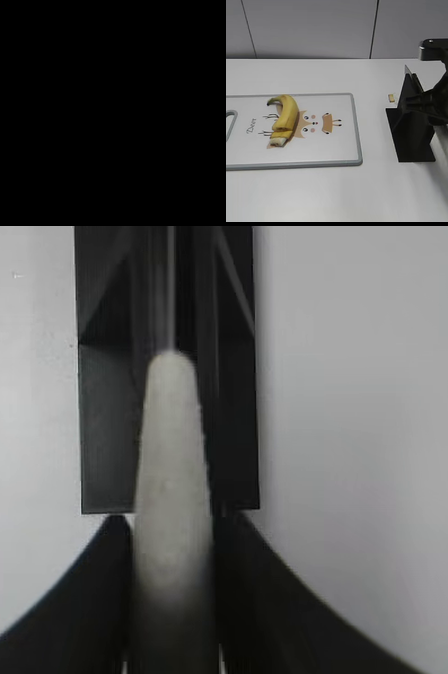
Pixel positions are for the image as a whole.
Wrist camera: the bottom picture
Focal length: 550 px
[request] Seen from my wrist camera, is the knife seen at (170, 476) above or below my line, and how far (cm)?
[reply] 2.1 up
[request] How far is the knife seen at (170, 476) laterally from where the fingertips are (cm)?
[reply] 0.1 to the left
